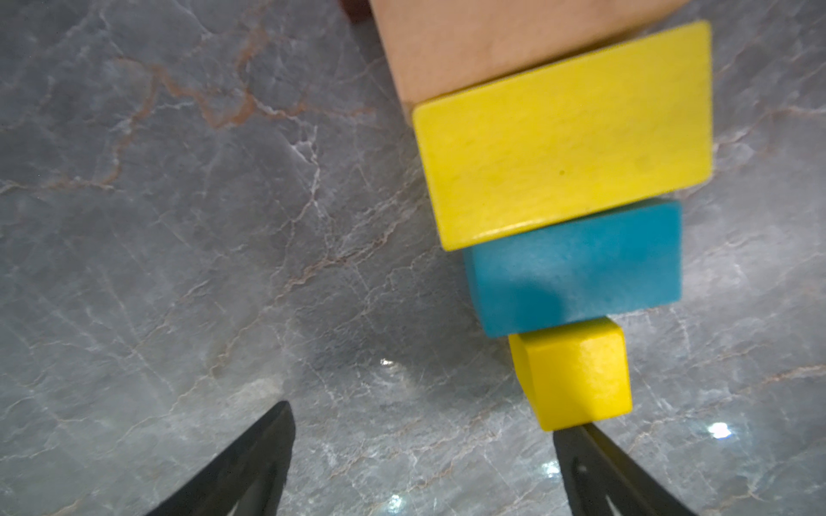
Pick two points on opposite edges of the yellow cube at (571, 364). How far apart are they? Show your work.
Actual span ≈ 2.5 cm
Endpoints: (564, 325), (582, 423)
Apparent span = √((582 - 564)² + (423 - 325)²) = 100 px
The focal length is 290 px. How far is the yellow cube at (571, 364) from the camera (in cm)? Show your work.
Distance = focal length · actual span / apparent span = 290 · 2.5 / 100 = 7.2 cm
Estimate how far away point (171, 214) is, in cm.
9.1
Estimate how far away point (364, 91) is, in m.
0.083
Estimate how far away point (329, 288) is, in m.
0.096
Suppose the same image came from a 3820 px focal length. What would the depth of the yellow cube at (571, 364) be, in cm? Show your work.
Distance = focal length · actual span / apparent span = 3820 · 2.5 / 100 = 95.5 cm
